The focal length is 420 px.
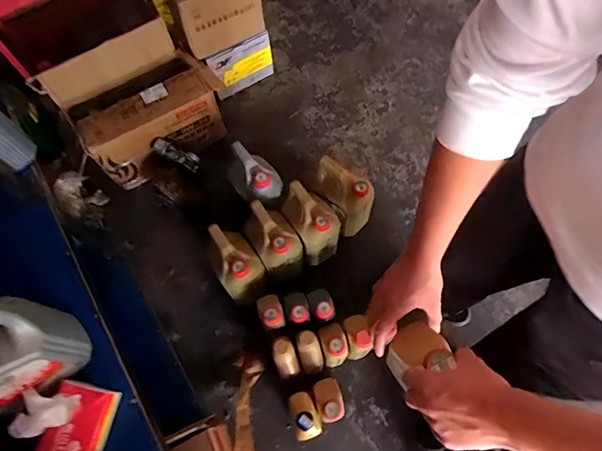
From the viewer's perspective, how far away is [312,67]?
169.8cm

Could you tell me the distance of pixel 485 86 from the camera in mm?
373

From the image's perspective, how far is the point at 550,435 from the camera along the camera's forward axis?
37.7cm

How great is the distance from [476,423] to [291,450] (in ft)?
2.95

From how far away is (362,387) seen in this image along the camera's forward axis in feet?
3.97

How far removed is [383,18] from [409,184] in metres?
0.83

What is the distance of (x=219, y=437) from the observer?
103.2 centimetres

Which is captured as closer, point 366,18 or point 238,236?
point 238,236

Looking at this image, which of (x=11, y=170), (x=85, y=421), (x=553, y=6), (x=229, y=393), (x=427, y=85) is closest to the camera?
(x=553, y=6)

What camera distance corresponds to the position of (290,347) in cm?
106.0

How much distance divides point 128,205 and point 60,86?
0.42m

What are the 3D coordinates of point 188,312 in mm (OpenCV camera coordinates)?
(-353, 273, 1312)

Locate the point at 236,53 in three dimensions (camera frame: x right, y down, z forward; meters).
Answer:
(-0.233, -0.630, 1.520)

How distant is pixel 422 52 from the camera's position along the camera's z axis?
5.587 ft

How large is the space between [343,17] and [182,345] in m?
1.48

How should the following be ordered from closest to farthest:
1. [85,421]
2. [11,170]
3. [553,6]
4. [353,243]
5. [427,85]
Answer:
[553,6] → [85,421] → [11,170] → [353,243] → [427,85]

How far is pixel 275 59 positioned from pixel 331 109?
330 millimetres

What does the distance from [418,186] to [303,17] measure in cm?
95.0

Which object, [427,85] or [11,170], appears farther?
[427,85]

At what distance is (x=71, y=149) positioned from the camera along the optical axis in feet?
4.61

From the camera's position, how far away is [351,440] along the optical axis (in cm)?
116.4

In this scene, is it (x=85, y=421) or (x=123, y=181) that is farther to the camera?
(x=123, y=181)

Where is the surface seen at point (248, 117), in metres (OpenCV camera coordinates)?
(-0.199, -0.417, 1.599)
